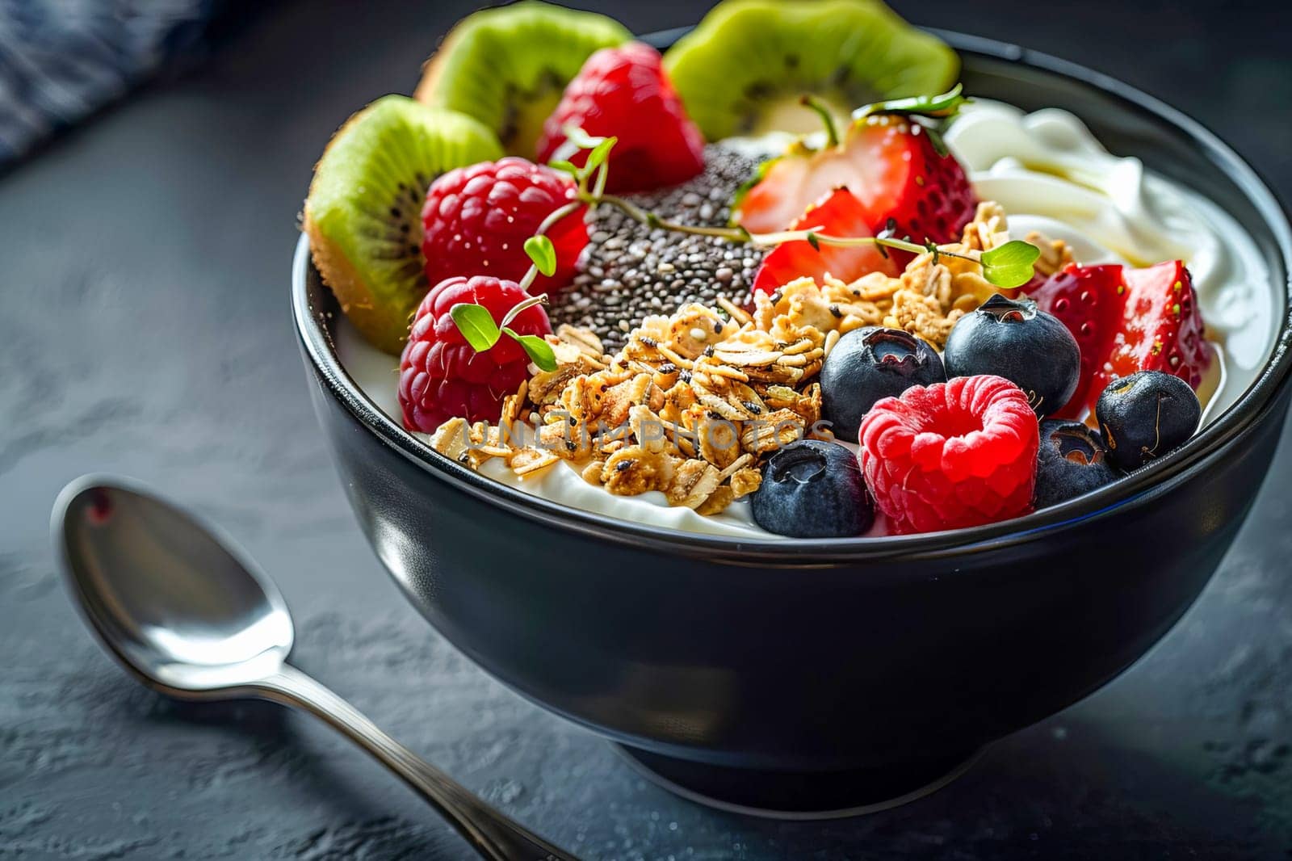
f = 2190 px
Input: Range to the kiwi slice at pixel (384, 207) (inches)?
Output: 13.6 inches
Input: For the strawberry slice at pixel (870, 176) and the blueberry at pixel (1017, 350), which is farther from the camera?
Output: the strawberry slice
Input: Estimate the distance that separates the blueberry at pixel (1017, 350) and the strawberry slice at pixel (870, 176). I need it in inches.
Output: 2.3 inches
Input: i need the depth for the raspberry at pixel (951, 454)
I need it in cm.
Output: 28.2 centimeters
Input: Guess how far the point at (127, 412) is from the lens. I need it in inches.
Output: 16.2 inches
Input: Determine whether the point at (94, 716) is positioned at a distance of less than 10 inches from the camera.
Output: no
